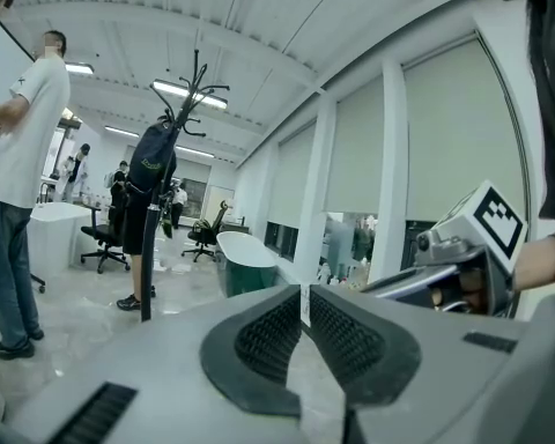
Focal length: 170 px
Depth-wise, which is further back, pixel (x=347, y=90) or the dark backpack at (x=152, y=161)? pixel (x=347, y=90)
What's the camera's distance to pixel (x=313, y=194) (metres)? 1.861 metres
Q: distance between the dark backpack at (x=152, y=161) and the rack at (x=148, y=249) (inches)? 15.4 inches
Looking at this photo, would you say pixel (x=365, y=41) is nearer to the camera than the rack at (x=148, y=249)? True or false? false
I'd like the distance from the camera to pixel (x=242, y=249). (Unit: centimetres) 251.6 centimetres
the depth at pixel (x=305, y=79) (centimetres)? 172.0 centimetres
